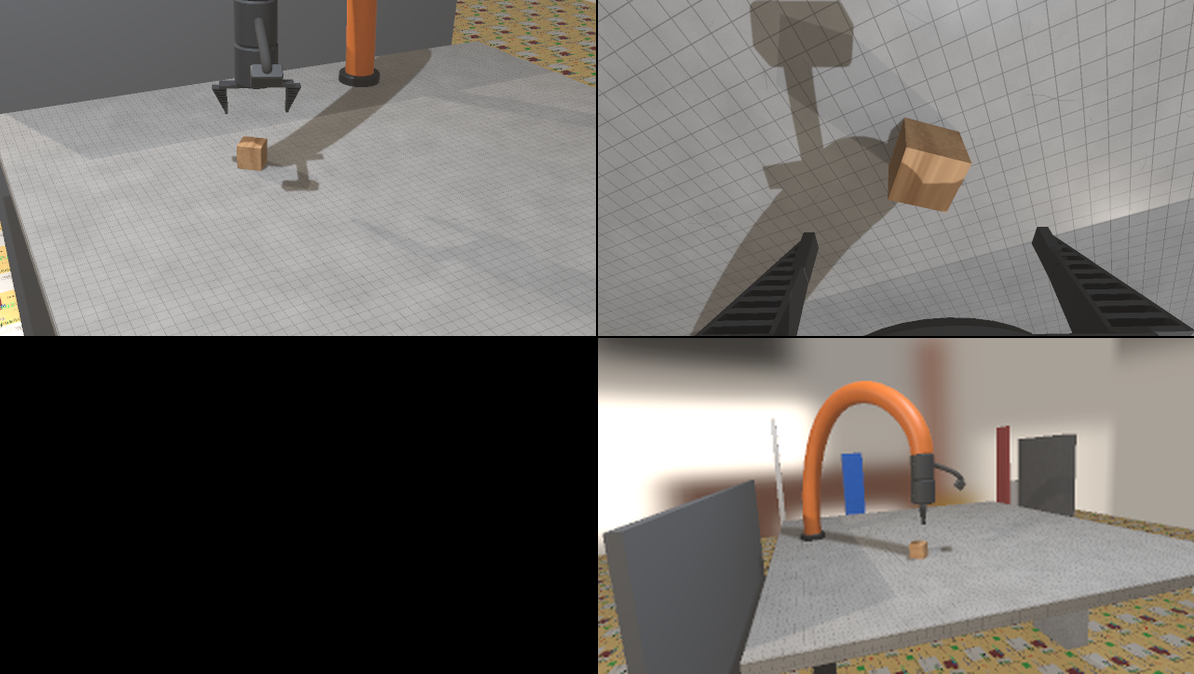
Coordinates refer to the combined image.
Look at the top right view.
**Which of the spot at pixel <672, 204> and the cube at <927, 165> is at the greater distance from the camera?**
The spot at pixel <672, 204>

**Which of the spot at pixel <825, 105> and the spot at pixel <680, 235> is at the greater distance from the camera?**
The spot at pixel <680, 235>

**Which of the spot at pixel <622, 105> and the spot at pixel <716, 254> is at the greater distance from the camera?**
The spot at pixel <716, 254>

